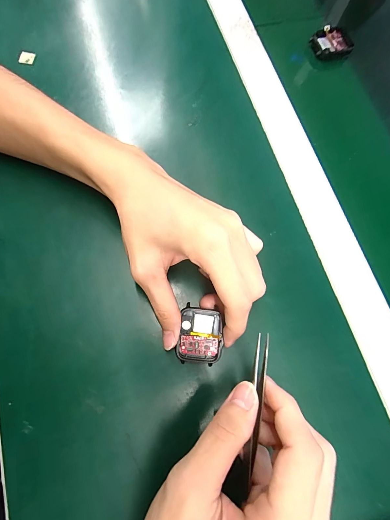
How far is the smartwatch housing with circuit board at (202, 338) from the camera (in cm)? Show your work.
Edges: (189, 302), (189, 361)
Physical span ≈ 4.9 cm
Apparent span = 361 − 302 = 59 px
Focal length ≈ 260 px
Distance = focal length × physical span / apparent span = 260 × 4.9 / 59 = 21.6 cm
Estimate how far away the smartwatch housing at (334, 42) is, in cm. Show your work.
Edges: (309, 43), (354, 43)
Physical span ≈ 5.4 cm
Apparent span = 354 − 309 = 45 px
Distance = focal length × physical span / apparent span = 260 × 5.4 / 45 = 31.2 cm
